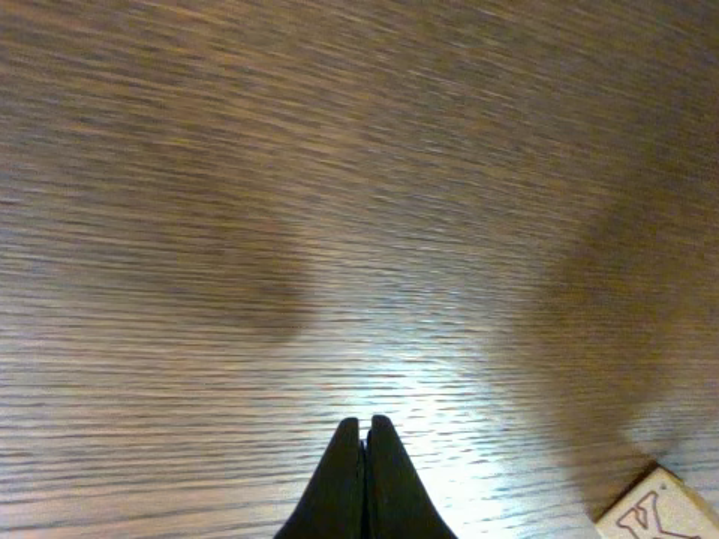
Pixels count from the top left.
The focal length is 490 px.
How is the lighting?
Light reflects brightly off the lower middle of the surface, while the upper right is darker.
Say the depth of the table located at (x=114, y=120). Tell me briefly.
8.6cm, roughly.
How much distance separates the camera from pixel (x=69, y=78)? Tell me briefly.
Estimated at 8.2cm.
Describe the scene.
A dark brown wood-grain surface fills most of the view. The dark tips of a gripper reach in from the bottom edge, and a light tan block with a dark outlined marking is partly visible in the lower right corner. The rest of the surface is empty apart from soft shadows.
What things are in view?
A wood-grain surface, dark gripper tips and part of a tan marked block.
